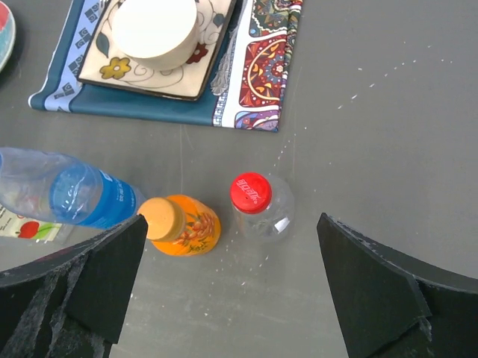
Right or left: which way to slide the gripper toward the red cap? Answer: right
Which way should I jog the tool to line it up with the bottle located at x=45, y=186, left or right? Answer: left
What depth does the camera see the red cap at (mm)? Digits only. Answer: 207
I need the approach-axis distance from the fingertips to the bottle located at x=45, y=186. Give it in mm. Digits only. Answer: 70
